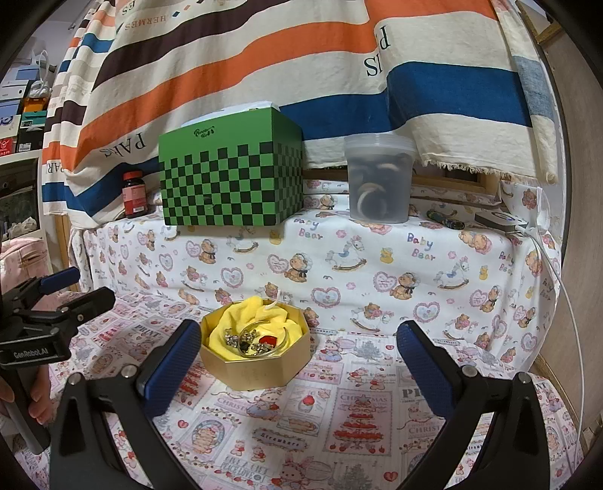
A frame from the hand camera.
Q: distance camera the spot at pixel (x=353, y=174)
Use m. Round it.
A: 0.26 meters
Q: what is distance of the spot at pixel (x=348, y=152) to the camera
Use m. Round it.
A: 0.25 meters
Q: Checking: how far is the spot at pixel (x=338, y=292) from my camera right now in m? Round it.
A: 0.28 meters
Q: closest to cam between the spot at pixel (x=338, y=414) and the spot at pixel (x=167, y=184)?
A: the spot at pixel (x=338, y=414)
Q: What distance is the spot at pixel (x=301, y=168) from the camera at in m? Round it.
A: 0.34 meters
